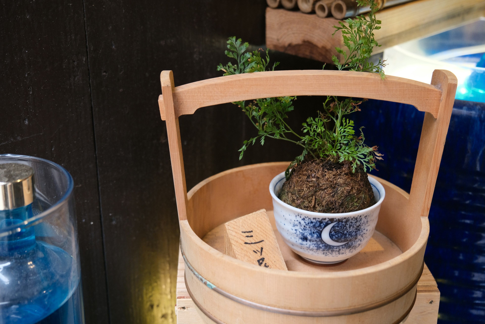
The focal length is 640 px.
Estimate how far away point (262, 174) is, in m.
0.725
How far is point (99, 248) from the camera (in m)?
0.783
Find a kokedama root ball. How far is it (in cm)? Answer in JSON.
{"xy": [328, 187], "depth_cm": 60.6}
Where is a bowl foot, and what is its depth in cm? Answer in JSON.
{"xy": [323, 261], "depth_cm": 62.2}
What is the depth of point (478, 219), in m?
0.710
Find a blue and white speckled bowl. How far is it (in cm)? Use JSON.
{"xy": [325, 227], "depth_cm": 59.1}
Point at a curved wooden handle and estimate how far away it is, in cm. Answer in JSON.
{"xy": [318, 84], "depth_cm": 57.9}
